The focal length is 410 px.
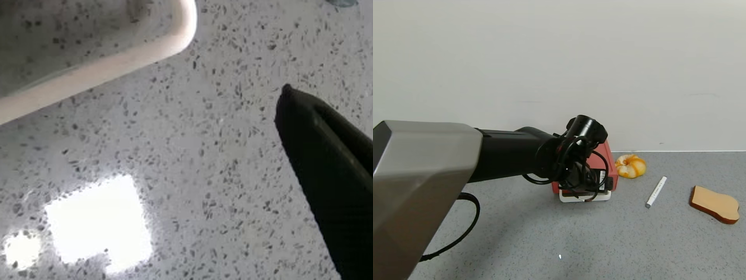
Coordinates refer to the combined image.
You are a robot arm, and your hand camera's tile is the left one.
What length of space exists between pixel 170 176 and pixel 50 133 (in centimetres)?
7.2

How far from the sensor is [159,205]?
0.779 ft

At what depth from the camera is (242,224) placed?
263 millimetres

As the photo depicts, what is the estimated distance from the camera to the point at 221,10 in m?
0.237

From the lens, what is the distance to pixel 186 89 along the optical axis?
0.234 metres

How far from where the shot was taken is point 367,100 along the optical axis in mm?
288

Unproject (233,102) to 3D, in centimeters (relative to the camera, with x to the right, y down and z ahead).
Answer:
(2.6, -2.2, 24.8)

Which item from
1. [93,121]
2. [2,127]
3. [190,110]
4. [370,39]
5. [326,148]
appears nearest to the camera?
[326,148]

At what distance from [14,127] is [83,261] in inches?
3.27

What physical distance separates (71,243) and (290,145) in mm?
144

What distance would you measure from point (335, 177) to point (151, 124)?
13.9 centimetres

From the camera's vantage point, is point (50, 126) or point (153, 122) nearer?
point (50, 126)

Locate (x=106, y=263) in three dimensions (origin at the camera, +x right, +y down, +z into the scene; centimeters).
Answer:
(-4.5, 6.9, 22.9)

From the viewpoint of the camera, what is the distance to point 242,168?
257 mm

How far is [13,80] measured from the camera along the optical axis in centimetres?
19.3

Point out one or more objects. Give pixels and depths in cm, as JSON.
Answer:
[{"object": "handle", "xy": [38, 96], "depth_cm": 15.9}, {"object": "desk", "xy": [227, 210], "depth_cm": 25.7}]

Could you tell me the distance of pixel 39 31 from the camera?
7.68 inches

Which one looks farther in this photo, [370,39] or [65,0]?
[370,39]
